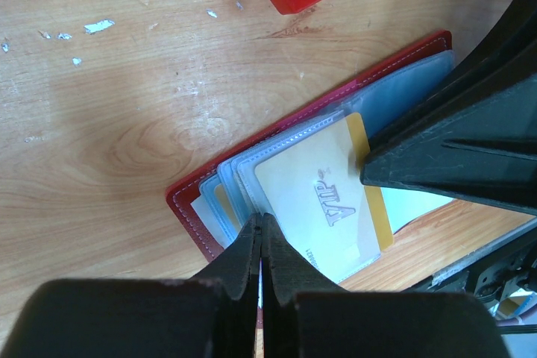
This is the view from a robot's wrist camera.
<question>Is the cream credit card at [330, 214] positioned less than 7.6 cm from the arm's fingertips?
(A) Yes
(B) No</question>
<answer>(A) Yes</answer>
